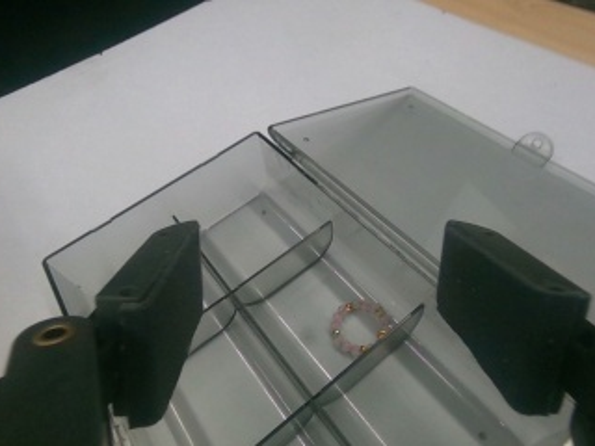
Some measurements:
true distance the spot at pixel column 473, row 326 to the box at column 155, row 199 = 6.3 in
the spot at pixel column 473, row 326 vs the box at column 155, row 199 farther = the box at column 155, row 199
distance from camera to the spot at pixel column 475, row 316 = 3.5 in
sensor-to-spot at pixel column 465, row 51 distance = 12.6 in
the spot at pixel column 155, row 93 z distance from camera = 13.2 in
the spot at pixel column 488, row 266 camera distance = 3.3 in
